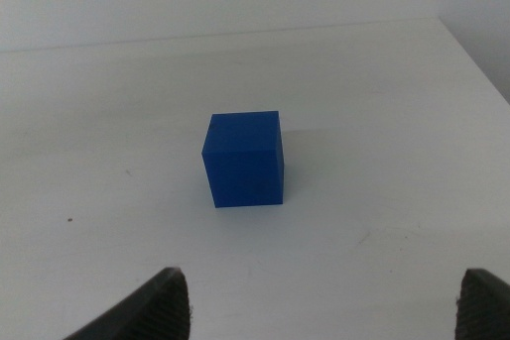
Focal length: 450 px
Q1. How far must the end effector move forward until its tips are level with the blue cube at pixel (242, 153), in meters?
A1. 0.188m in the pointing direction.

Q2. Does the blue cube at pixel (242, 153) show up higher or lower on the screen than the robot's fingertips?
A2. The blue cube at pixel (242, 153) is higher in the camera image.

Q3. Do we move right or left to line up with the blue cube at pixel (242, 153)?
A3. Should be left.

